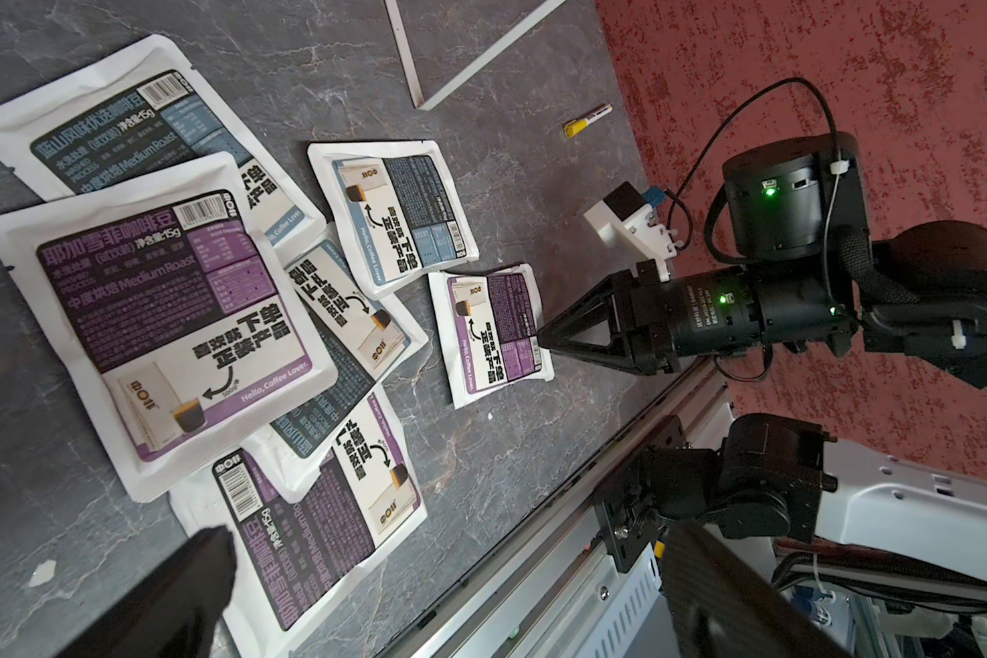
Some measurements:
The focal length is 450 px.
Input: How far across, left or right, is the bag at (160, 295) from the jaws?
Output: Left: 128 mm.
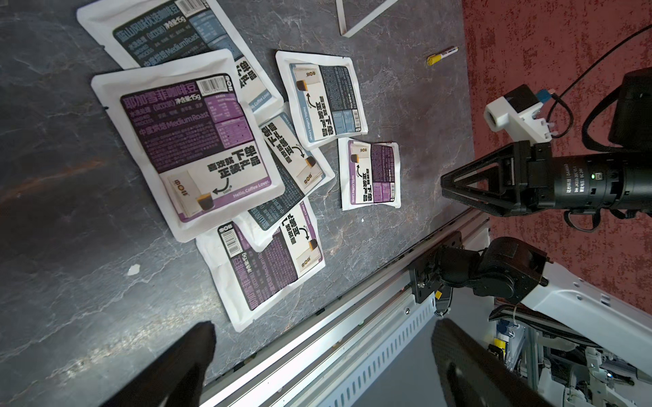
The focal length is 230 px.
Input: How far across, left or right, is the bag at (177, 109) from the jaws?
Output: Left: 112 mm.
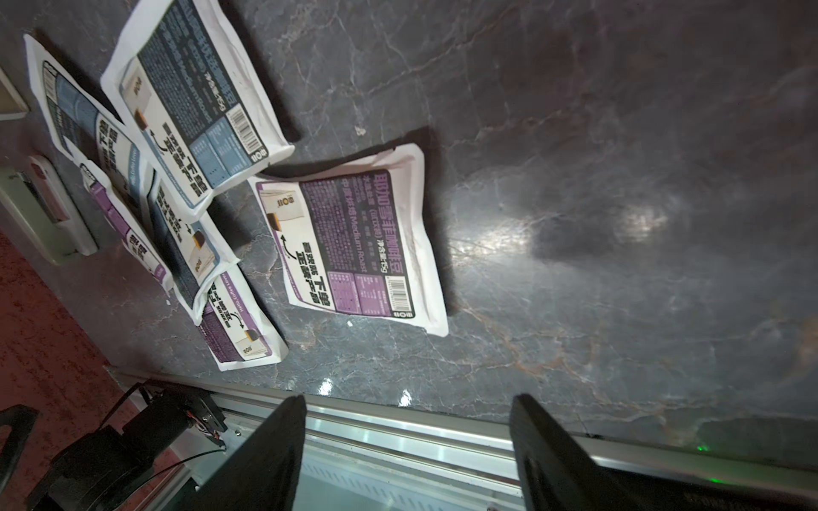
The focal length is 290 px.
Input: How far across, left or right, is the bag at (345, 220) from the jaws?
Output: Left: 33 mm.
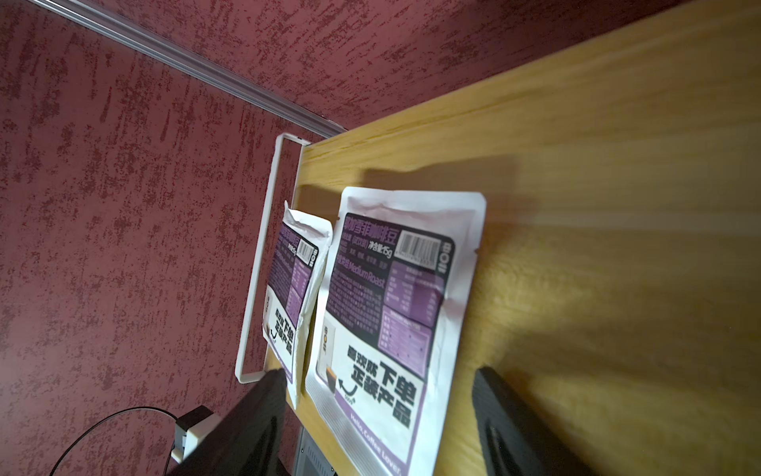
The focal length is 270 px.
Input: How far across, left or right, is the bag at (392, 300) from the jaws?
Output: Right: 7 mm.
